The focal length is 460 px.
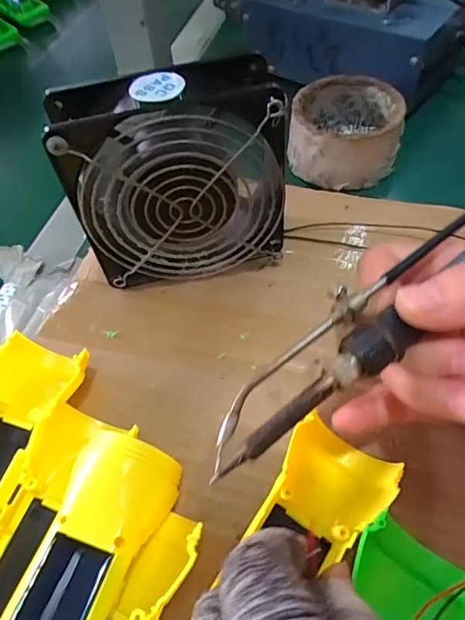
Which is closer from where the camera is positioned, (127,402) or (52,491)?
(52,491)

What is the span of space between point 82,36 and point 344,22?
241 millimetres

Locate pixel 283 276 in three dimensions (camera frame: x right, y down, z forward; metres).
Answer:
(0.034, -0.023, 0.311)

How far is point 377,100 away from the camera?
1.242 ft

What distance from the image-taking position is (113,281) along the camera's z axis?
12.10 inches

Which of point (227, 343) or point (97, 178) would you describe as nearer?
point (97, 178)

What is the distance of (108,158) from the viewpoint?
0.233m

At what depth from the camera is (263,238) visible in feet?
0.960

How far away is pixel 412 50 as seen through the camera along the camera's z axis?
0.367 m

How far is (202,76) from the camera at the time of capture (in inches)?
9.88

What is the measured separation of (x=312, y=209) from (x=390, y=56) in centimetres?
15.7

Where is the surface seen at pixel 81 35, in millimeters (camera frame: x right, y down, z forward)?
(-142, -258, 437)

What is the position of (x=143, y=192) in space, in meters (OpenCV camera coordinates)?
(-0.048, -0.063, 0.251)

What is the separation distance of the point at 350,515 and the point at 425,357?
0.274 feet

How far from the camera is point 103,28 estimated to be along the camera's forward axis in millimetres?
425

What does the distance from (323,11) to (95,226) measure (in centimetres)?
30.4

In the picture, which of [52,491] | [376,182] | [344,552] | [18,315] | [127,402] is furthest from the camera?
[376,182]

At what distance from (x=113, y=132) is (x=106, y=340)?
0.417ft

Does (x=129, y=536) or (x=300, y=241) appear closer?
(x=129, y=536)

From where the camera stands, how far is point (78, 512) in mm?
204

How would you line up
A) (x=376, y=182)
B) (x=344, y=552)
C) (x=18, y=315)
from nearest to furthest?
(x=344, y=552) < (x=18, y=315) < (x=376, y=182)

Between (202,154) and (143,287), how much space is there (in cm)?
11.0

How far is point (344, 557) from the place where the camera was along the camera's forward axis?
0.197 m
